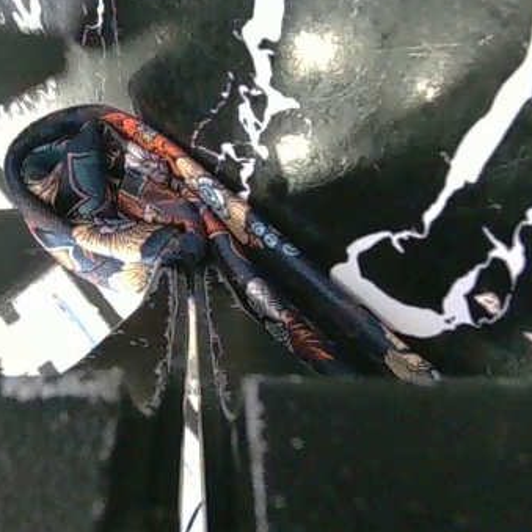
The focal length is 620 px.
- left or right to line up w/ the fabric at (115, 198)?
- Left
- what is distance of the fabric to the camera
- 5.7 in
